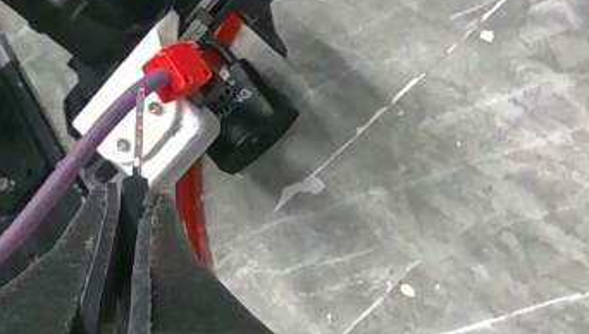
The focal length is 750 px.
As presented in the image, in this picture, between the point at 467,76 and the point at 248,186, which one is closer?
the point at 467,76

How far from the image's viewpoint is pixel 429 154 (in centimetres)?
42.3

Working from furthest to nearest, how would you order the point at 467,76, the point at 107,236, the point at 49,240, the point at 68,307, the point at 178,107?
the point at 49,240 > the point at 467,76 > the point at 178,107 > the point at 107,236 > the point at 68,307

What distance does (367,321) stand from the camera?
419mm

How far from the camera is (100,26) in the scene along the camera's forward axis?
34.5cm

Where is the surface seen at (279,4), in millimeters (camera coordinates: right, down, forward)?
(-11, -106, 484)

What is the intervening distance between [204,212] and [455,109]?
6.46 inches

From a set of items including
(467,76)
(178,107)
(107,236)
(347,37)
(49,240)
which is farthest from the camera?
(49,240)

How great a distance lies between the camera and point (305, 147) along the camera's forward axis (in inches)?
17.92

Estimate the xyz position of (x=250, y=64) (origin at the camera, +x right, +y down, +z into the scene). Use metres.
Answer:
(-0.028, -0.063, 0.458)

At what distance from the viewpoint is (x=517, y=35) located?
41.6 cm

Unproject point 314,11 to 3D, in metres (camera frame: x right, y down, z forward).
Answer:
(0.011, -0.098, 0.472)

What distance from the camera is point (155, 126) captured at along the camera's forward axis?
29.8 centimetres

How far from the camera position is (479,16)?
0.43 meters

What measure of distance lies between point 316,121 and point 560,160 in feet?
0.44

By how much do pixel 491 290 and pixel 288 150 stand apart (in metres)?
0.14

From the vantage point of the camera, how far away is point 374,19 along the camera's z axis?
0.45 meters

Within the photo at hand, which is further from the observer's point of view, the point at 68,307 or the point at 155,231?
the point at 155,231

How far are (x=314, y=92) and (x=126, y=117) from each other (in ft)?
0.59

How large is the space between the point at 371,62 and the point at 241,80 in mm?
76

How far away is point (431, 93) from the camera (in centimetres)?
42.9

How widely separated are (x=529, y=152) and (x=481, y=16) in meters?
0.08

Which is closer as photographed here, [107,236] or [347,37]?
[107,236]
